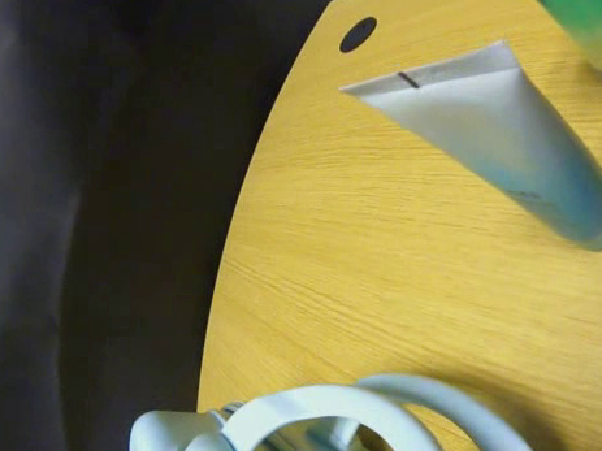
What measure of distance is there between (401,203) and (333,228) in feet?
0.245

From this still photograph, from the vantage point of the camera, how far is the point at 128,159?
42.2 centimetres

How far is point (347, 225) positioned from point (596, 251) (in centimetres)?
19.5

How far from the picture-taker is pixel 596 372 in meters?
0.132

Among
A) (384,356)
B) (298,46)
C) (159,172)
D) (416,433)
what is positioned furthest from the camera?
(298,46)

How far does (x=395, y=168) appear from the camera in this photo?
29.4 centimetres

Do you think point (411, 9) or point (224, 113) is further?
point (224, 113)

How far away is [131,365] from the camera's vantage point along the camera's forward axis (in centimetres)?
42.8

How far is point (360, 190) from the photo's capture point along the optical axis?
0.321m

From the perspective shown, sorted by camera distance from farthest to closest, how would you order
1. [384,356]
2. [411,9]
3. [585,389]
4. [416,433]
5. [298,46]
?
1. [298,46]
2. [411,9]
3. [384,356]
4. [585,389]
5. [416,433]

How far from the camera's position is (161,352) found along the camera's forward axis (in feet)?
1.472

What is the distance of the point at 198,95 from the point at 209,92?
1.5 cm

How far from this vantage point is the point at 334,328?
0.974ft

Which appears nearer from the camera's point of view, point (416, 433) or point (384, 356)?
point (416, 433)

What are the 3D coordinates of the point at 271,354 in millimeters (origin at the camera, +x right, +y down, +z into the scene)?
(-32, 130, 363)

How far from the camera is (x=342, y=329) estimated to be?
0.946 ft

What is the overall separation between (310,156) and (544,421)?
1.076ft

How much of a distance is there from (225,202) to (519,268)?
0.372m

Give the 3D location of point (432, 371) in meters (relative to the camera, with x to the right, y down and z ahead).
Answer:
(0.071, 0.092, 0.206)

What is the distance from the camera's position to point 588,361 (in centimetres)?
13.6

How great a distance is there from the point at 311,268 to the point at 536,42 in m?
0.265

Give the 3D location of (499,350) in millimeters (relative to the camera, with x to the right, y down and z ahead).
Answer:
(98, 70, 178)

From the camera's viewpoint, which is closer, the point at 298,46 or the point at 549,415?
the point at 549,415
